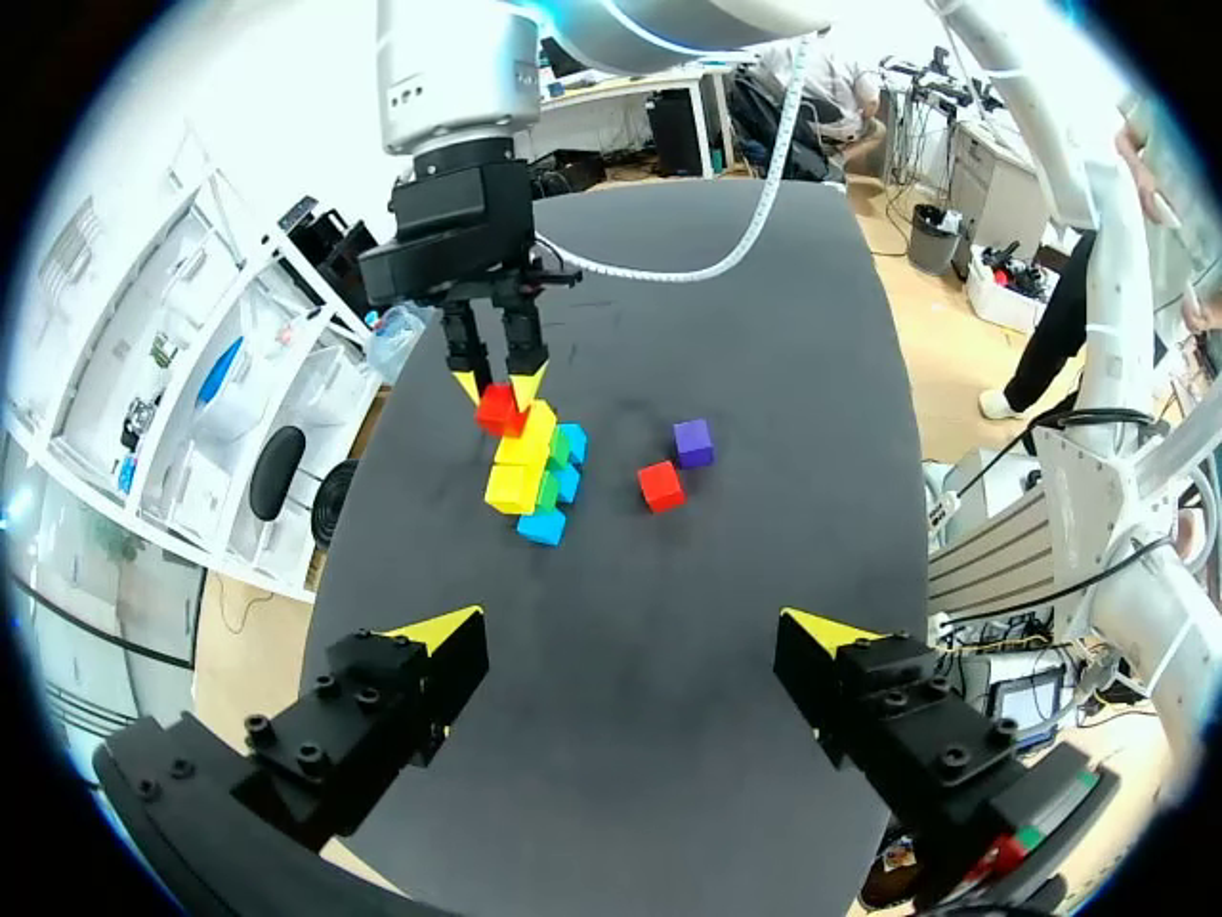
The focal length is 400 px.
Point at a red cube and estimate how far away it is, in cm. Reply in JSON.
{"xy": [659, 478], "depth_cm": 33.8}
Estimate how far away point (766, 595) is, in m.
0.30
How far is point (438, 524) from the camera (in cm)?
40.4
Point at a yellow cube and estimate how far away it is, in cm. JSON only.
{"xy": [527, 449], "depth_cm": 30.9}
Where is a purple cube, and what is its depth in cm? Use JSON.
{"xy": [694, 444], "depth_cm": 34.4}
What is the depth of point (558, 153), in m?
2.19
